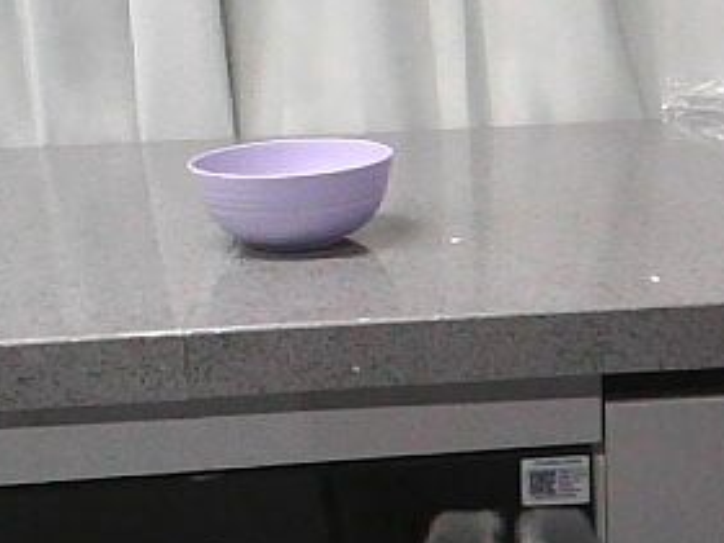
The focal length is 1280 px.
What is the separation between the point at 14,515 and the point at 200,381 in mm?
140

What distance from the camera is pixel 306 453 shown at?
2.386 feet

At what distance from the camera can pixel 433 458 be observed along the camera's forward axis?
727mm

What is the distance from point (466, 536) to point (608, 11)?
1202 mm

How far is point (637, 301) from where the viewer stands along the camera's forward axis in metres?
0.69

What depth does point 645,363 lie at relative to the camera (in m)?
0.68

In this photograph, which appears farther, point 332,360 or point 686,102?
point 686,102

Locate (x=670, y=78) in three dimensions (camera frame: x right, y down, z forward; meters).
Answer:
(0.316, -0.198, 1.291)

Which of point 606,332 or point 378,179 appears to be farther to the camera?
point 378,179

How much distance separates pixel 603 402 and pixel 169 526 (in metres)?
0.26

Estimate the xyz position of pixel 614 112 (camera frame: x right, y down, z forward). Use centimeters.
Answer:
(25.5, -16.2, 128.6)

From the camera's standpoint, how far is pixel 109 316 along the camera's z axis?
72.8cm

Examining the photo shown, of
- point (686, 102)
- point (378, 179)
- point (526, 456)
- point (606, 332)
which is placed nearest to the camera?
point (606, 332)

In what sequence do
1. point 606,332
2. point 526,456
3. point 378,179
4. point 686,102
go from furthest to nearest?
point 686,102, point 378,179, point 526,456, point 606,332

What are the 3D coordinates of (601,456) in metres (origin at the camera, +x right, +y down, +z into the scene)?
(0.136, 0.106, 0.723)

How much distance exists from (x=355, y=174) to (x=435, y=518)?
0.717ft

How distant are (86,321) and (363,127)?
620 millimetres

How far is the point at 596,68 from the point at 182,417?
70.8 centimetres

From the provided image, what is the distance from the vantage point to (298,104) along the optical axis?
4.288 ft

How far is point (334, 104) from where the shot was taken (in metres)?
1.30

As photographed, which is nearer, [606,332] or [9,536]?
[606,332]

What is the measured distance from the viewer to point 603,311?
0.68 meters

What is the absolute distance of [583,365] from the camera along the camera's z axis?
2.254ft
